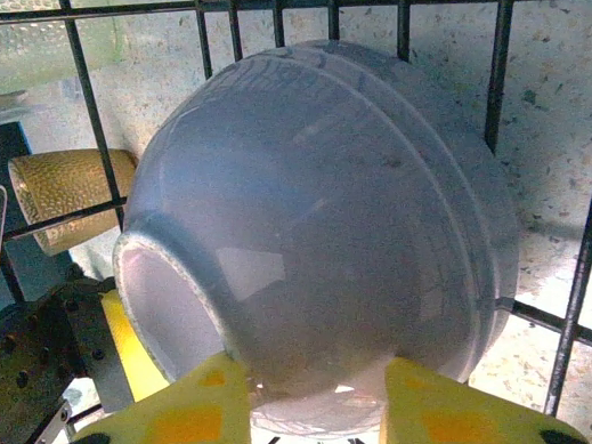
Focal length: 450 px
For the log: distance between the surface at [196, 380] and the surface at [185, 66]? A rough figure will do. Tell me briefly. Around 8 inches, point to point.
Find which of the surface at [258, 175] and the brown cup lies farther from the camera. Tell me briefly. Looks like the brown cup.
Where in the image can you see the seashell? I'd need a view that shows the seashell, and this one doesn't.
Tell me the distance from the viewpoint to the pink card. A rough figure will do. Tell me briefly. I don't see the pink card anywhere in the frame.
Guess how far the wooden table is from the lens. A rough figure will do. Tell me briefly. This image doesn't seem to have a wooden table in it.
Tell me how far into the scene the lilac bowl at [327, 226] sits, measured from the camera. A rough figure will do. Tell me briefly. I'd estimate 3 inches.
